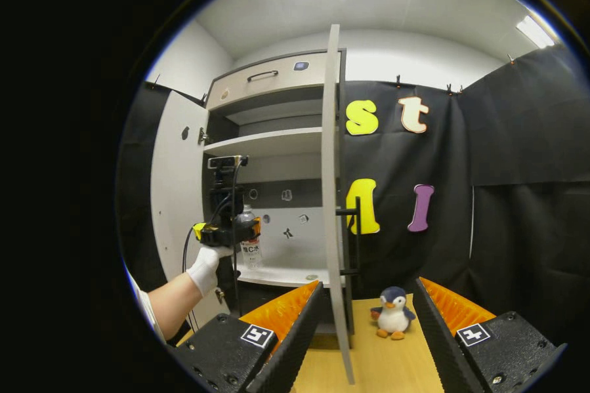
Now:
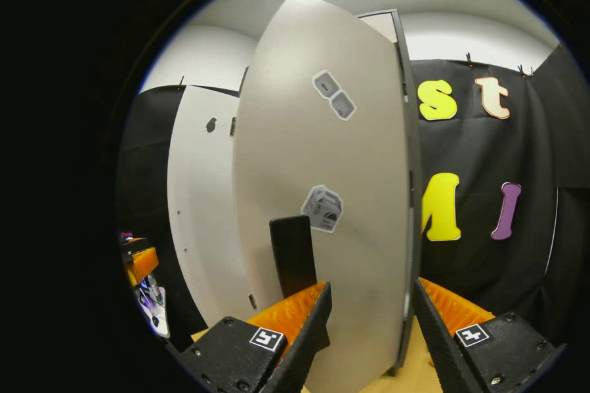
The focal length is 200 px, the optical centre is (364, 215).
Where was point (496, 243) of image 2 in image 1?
[414, 234]
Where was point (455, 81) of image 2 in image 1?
[380, 101]
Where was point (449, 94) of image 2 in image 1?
[372, 113]
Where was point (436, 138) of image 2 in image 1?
[357, 150]
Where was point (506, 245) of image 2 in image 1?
[423, 235]
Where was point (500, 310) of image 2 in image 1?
hidden
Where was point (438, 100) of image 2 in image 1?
[363, 118]
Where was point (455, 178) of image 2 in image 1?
[373, 183]
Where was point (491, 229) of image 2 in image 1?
[407, 223]
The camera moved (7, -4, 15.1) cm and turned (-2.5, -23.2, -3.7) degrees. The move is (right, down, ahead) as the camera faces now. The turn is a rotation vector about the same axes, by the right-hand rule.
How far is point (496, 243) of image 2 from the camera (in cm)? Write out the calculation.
In image 1: (414, 234)
Lens distortion: too large to triangulate
Depth ≈ 82.3 cm
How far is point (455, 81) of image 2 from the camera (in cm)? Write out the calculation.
In image 1: (380, 101)
Lens distortion: too large to triangulate
Depth ≈ 72.6 cm
